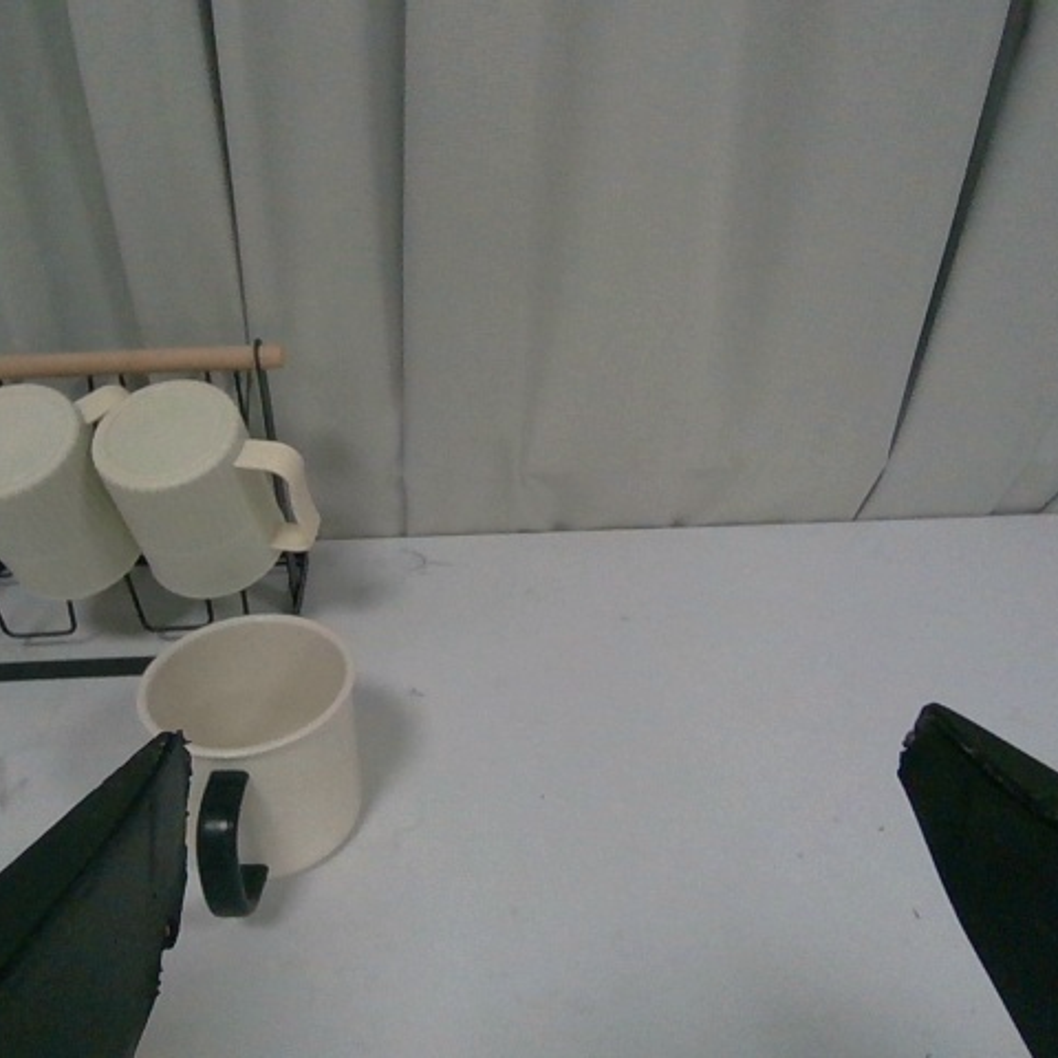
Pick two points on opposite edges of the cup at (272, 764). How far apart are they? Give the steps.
True span: about 11.8 cm
Endpoints: (222, 623), (308, 864)
Apparent span = sqrt((308 - 222)^2 + (864 - 623)^2) = 256 px
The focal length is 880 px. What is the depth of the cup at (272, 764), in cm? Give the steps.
Distance = focal length * true span / apparent span = 880 * 11.8 / 256 = 40.6 cm
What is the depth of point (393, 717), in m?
0.488
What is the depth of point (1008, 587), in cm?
58.0
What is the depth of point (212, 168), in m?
0.482
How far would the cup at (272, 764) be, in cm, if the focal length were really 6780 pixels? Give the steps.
Distance = focal length * true span / apparent span = 6780 * 11.8 / 256 = 312.5 cm
